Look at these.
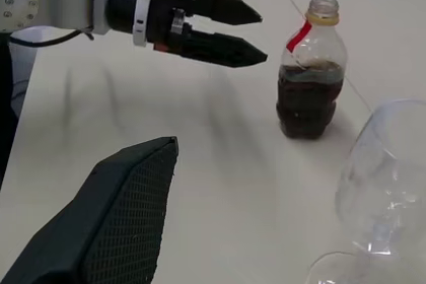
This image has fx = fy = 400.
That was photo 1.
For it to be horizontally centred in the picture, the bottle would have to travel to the left.
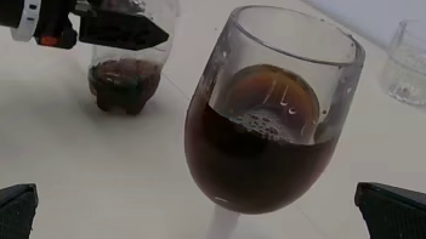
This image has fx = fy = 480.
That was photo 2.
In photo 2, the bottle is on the left.
